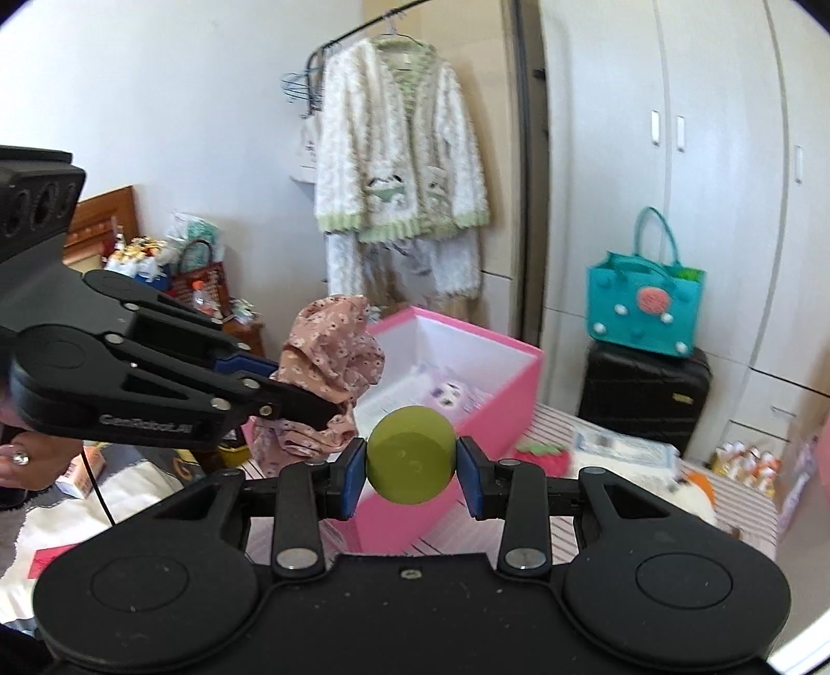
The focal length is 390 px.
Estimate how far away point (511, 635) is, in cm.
4.3
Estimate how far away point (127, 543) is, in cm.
5.3
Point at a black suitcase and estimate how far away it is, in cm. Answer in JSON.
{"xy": [643, 394], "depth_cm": 81.4}
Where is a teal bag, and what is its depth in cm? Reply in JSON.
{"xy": [645, 312], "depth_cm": 78.0}
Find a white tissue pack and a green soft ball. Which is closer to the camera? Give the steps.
White tissue pack: pixel (623, 446), depth ~ 38.4 cm
Green soft ball: pixel (412, 454), depth ~ 14.7 cm
Comparison: 14.7 < 38.4
Closer: green soft ball
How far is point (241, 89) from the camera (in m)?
1.083
